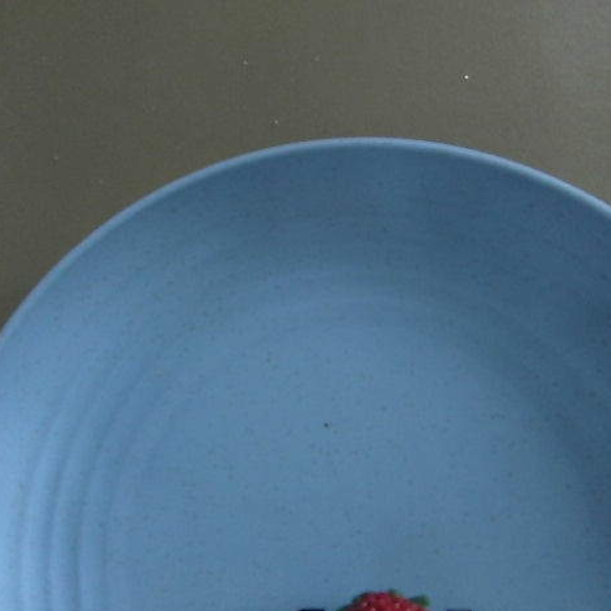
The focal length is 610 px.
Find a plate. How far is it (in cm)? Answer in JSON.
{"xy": [341, 367], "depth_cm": 17.5}
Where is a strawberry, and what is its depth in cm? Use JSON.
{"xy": [374, 610], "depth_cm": 15.1}
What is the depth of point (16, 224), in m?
0.202
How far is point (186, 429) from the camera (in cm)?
17.9
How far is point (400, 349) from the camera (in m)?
0.173
